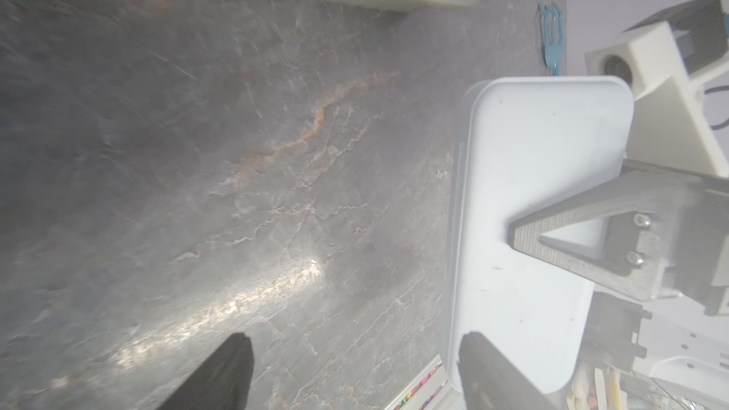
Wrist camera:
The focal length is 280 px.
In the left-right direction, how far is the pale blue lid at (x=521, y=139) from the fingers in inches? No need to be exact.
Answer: right by 3 inches
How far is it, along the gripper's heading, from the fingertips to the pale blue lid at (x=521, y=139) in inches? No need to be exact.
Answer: 3 inches
